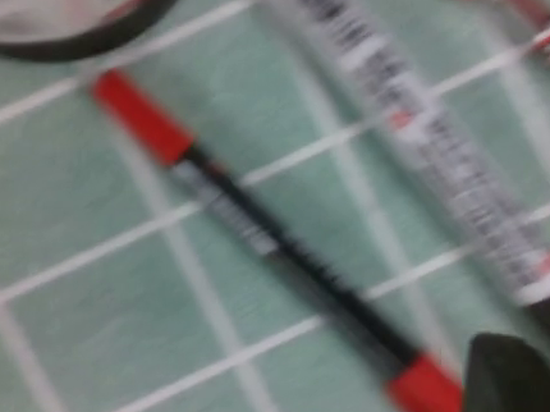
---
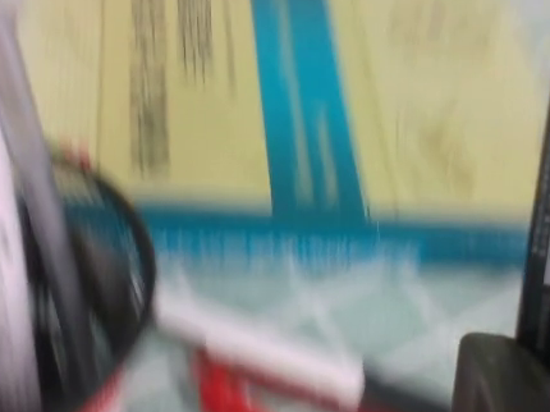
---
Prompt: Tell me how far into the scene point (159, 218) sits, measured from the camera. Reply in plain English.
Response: I'd say 315 millimeters.

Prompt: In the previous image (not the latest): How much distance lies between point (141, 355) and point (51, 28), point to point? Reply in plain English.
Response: Best guess: 82 millimeters.

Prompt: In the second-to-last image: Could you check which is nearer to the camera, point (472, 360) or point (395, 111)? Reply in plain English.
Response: I'd say point (472, 360).

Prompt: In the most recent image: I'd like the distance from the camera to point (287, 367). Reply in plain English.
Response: Point (287, 367) sits about 305 millimeters away.

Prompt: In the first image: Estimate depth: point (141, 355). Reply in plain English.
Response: Around 193 millimeters.

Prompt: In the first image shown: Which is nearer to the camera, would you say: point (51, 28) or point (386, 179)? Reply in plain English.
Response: It's point (51, 28).

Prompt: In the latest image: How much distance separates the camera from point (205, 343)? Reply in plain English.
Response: I'd say 308 millimeters.

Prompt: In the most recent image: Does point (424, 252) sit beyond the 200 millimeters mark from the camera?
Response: Yes

